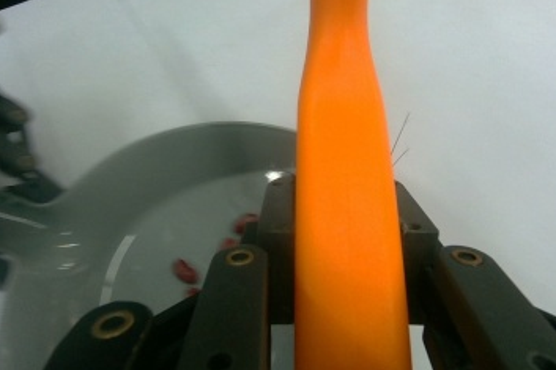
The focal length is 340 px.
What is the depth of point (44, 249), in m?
0.185
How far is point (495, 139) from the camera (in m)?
0.212
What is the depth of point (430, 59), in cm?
24.6
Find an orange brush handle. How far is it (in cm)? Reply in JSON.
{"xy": [352, 329], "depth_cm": 6.6}
